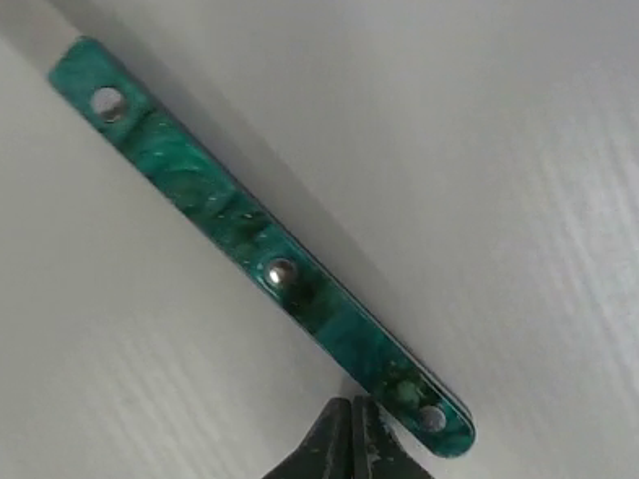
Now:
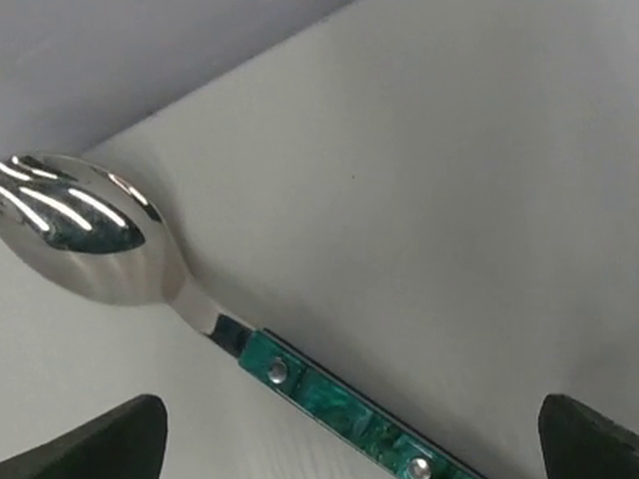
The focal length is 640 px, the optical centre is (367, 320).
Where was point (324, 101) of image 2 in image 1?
out of view
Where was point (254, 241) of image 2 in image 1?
out of view
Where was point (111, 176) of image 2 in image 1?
out of view
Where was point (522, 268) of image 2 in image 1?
out of view
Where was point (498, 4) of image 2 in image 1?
out of view
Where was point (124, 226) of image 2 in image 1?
out of view
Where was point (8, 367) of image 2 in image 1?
out of view
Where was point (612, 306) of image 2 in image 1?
out of view
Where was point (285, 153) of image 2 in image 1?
out of view
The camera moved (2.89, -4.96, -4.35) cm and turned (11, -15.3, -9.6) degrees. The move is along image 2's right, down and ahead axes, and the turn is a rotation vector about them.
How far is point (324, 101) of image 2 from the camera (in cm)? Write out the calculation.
Same point in image 1: out of view, so can't triangulate
Depth ≈ 17.0 cm
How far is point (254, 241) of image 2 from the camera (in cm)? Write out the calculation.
Same point in image 1: out of view, so can't triangulate
Depth ≈ 18.2 cm
